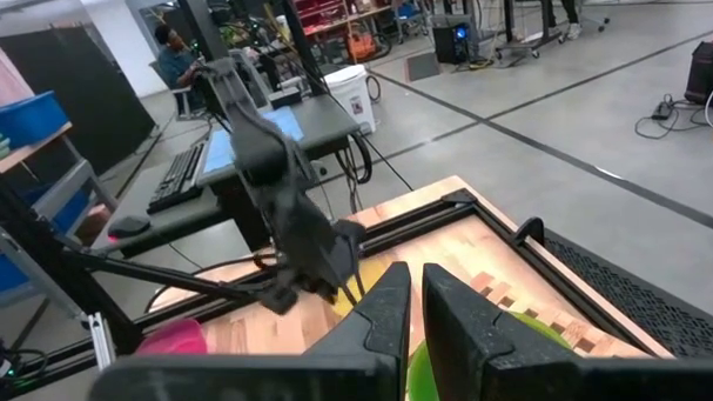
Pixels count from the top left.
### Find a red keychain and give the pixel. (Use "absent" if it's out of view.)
absent

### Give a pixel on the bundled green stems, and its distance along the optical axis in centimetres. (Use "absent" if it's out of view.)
absent

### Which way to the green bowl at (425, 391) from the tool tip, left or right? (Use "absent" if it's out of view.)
right

